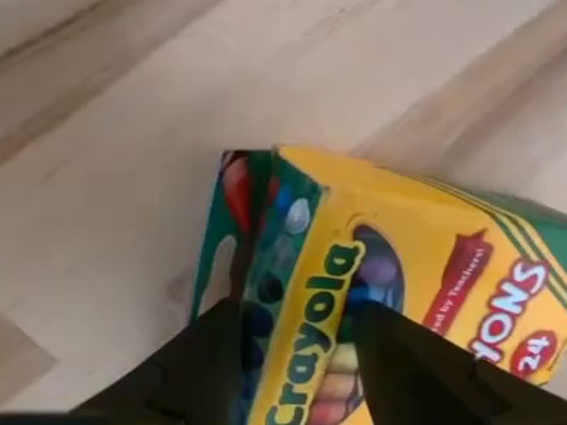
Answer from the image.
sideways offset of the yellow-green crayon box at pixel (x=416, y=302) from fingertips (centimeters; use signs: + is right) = 2.4
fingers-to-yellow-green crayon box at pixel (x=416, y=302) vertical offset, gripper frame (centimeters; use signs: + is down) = -0.8
